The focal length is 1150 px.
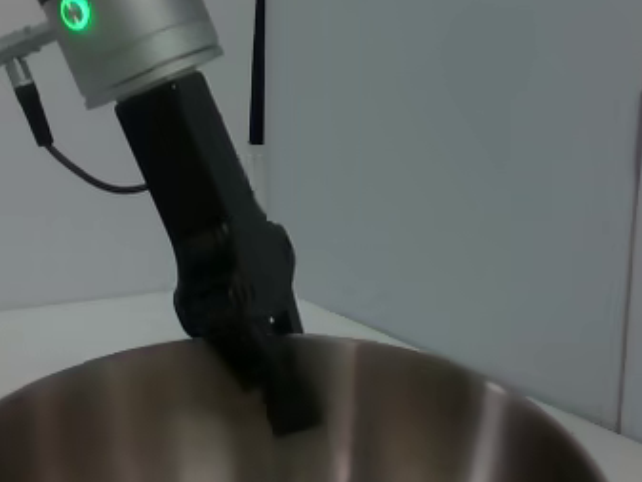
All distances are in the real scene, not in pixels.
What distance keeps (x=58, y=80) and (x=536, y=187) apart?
38.3 centimetres

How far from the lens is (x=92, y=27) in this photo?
0.393 metres

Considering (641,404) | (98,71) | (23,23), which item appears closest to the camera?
(98,71)

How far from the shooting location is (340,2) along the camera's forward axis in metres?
0.882

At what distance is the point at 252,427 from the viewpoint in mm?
454

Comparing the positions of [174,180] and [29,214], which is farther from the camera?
[29,214]

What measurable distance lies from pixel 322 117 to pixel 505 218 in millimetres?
219

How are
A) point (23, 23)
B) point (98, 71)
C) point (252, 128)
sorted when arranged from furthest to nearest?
1. point (252, 128)
2. point (23, 23)
3. point (98, 71)

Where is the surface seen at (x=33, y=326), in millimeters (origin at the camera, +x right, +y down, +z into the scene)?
(-216, 64, 863)

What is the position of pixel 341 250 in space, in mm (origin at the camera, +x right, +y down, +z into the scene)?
(17, 8, 919)

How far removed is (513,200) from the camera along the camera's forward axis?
748mm

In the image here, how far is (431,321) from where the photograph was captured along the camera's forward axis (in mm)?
833

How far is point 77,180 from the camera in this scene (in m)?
0.911

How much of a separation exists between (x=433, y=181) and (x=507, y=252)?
84 mm

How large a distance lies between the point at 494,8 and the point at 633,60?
0.118 meters

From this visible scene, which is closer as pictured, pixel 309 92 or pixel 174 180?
pixel 174 180

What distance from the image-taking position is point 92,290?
0.939 meters

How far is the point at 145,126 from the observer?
1.356 ft

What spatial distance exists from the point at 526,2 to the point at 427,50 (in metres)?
0.100

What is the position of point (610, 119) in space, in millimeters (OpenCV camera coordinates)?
(167, -71, 674)

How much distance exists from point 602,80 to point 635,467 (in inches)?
8.63

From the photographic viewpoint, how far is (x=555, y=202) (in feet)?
2.356

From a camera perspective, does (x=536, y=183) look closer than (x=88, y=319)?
Yes
